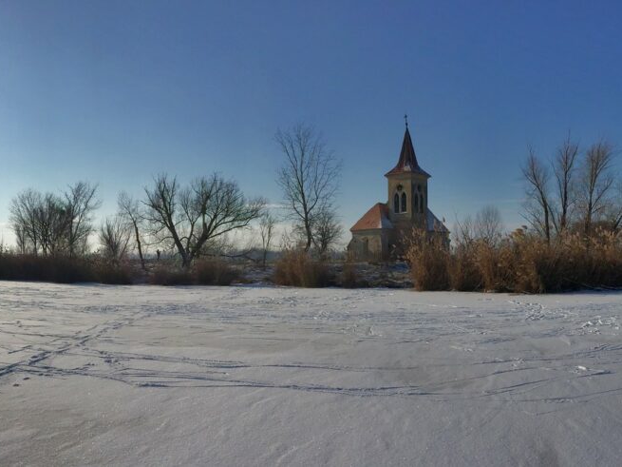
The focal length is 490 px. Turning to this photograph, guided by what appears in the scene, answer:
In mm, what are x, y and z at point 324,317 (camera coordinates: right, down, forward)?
(190, 1201, 7097)

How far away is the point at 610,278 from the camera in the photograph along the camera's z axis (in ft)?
39.5

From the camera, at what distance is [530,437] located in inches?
113

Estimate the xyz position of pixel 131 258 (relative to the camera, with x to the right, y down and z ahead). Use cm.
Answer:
(-760, 105, 2094)

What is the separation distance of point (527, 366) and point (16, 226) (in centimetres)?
5435

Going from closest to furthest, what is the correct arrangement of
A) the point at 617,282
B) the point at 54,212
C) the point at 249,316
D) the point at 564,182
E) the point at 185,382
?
the point at 185,382
the point at 249,316
the point at 617,282
the point at 564,182
the point at 54,212

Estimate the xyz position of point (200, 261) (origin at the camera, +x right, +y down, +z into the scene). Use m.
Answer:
(-3.90, 0.97, 17.48)

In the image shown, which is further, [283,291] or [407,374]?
[283,291]

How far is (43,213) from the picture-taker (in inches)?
1836

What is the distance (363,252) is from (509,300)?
131 ft

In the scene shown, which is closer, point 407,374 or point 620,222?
point 407,374

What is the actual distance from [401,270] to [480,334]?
43.3ft

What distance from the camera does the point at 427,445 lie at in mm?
2764

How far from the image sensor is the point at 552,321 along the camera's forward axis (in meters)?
6.37

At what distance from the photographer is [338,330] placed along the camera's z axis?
19.4ft

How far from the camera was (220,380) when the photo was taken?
3.85 metres

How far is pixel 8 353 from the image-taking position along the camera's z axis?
4.66 metres

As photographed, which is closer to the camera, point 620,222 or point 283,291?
point 283,291

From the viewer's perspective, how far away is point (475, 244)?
12653 millimetres

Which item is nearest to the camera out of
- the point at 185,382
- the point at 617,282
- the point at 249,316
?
the point at 185,382

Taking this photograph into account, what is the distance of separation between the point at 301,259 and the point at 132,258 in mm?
9189

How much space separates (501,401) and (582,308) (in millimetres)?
5130

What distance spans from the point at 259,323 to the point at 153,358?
6.87 ft
